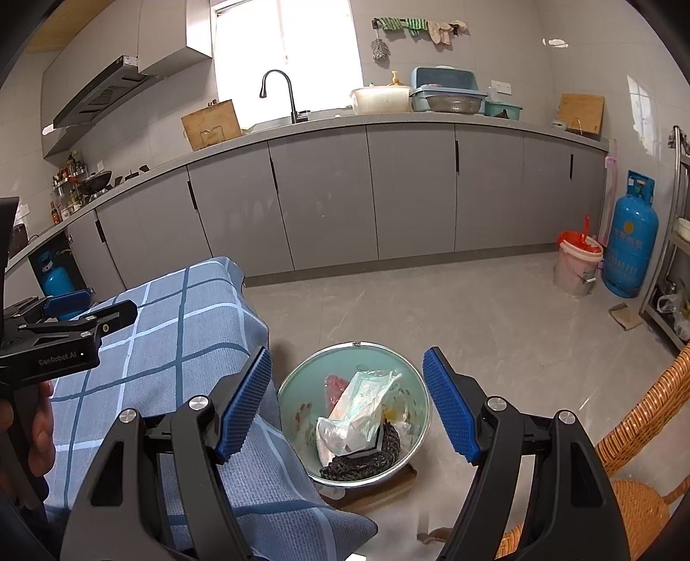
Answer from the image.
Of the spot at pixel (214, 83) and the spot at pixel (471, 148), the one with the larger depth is the spot at pixel (214, 83).
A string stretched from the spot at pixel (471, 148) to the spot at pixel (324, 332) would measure 1.045 m.
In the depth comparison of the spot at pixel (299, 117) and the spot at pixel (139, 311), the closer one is the spot at pixel (139, 311).
